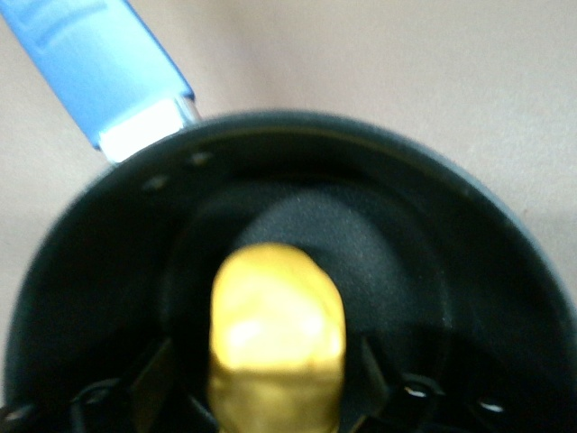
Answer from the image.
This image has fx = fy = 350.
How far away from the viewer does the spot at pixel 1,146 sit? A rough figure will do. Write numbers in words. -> Twenty centimetres.
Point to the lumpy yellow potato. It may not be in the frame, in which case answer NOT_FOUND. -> 276,333
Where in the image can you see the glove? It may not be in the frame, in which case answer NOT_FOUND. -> NOT_FOUND
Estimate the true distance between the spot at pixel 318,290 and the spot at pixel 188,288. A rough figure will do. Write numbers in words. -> Seven centimetres.
